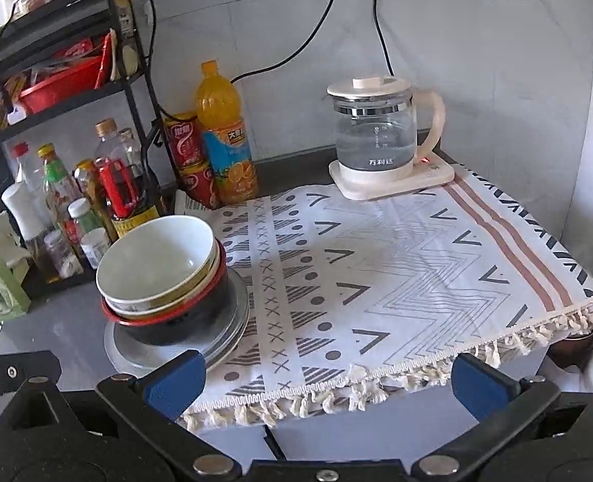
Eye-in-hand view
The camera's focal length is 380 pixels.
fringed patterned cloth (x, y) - (394, 283)
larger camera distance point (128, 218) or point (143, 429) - Point (128, 218).
